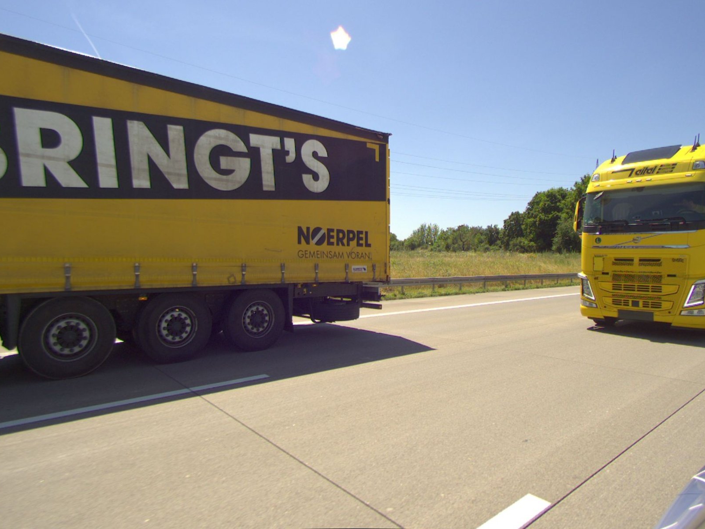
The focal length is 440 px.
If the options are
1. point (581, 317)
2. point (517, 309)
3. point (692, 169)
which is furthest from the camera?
point (517, 309)

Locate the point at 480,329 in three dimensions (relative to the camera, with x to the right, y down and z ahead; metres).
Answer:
(2.67, 1.30, 9.15)

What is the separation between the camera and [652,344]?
760 centimetres

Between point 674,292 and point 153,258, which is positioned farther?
point 674,292

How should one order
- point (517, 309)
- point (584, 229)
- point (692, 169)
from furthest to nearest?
point (517, 309), point (584, 229), point (692, 169)

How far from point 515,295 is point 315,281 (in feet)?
40.8

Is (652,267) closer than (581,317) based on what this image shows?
Yes

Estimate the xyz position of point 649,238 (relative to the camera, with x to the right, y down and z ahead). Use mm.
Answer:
(6001, -509, 8778)

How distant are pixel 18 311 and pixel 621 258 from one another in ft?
34.7

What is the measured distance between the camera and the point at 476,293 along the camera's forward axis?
1863 cm

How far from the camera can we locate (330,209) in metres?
8.08

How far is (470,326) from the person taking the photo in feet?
31.9

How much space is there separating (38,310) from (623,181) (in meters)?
10.7

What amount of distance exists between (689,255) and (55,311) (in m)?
10.6

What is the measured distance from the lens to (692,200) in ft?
29.4

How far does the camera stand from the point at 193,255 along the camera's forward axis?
654 centimetres

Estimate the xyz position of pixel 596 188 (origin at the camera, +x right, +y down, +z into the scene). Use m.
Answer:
(5.43, -1.63, 9.67)

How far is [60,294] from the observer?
5768mm

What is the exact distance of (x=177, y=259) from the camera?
6.27 metres

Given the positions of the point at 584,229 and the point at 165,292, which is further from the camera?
the point at 584,229

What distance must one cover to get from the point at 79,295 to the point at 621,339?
29.2 ft

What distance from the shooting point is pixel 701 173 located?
322 inches

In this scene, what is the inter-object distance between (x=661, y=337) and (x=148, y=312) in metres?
9.41
